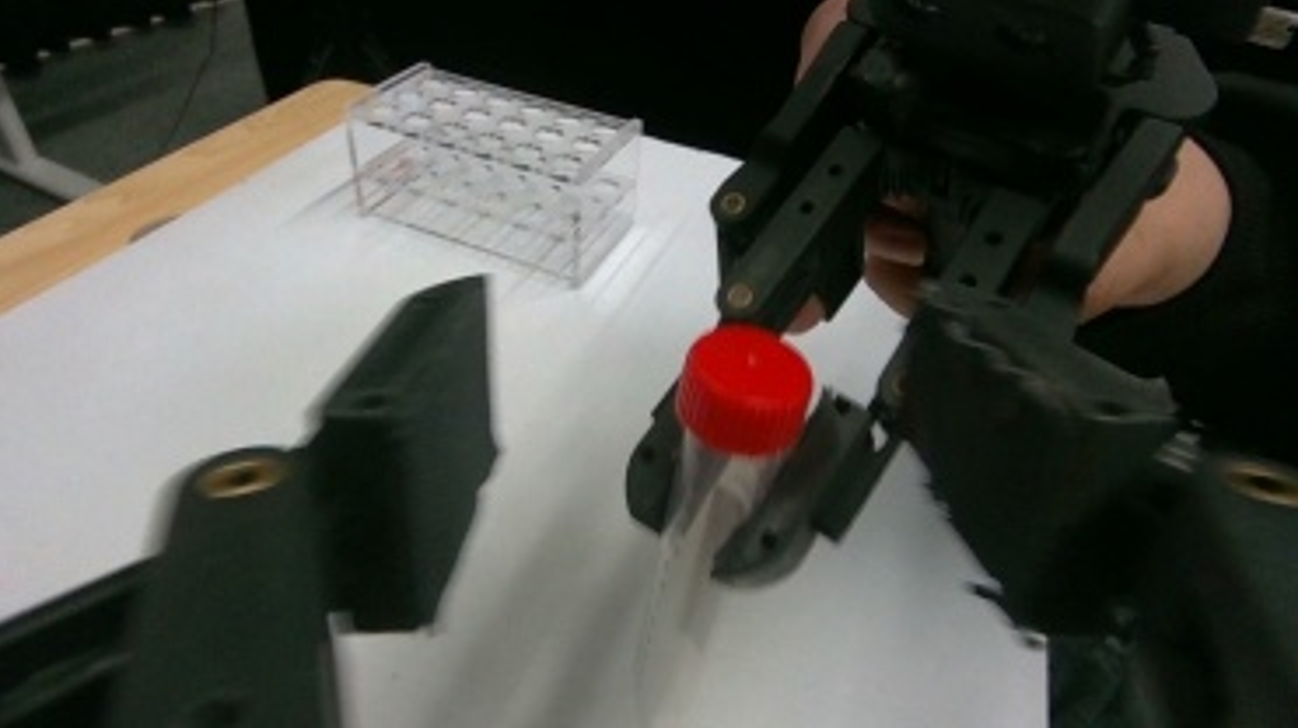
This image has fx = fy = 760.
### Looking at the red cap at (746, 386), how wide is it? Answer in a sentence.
The real-world width of the red cap at (746, 386) is close to 0.020 metres.

